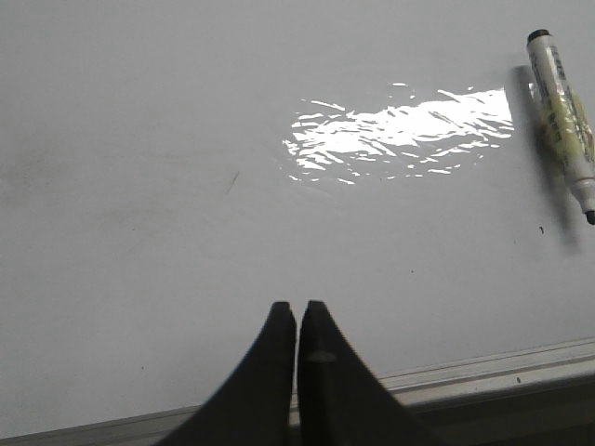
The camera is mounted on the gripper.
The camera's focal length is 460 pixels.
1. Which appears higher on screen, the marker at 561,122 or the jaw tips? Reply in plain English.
In the picture, the marker at 561,122 appears higher than the jaw tips.
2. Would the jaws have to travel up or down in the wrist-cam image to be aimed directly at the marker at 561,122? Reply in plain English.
I'd say up.
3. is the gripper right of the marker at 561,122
no
